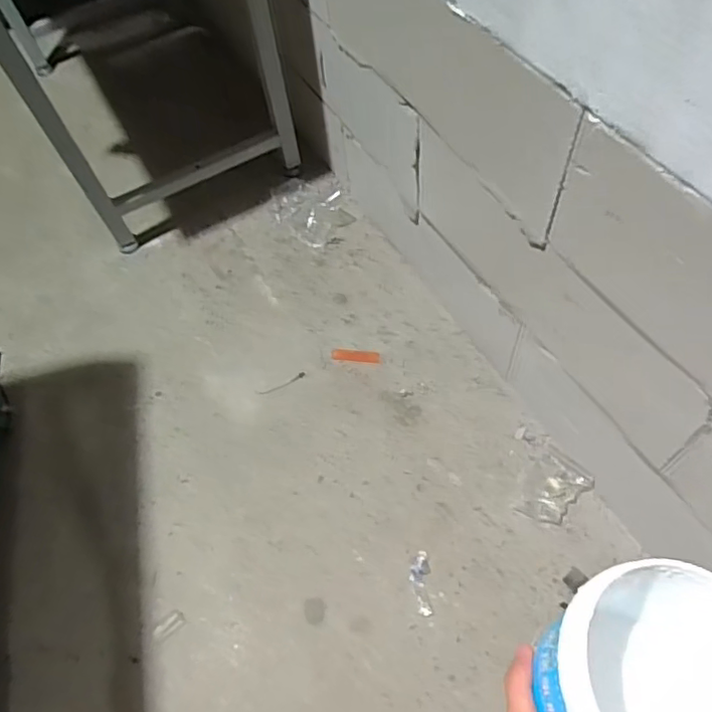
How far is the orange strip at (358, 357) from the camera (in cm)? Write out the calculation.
Edges: (331, 354), (380, 358)
True size ≈ 10.0 cm
Apparent size = √((380 − 331)² + (358 − 354)²) = 49 px
Focal length ≈ 590 px
Distance from the camera = focal length × true size / apparent size = 590 × 10.0 / 49 = 120.4 cm
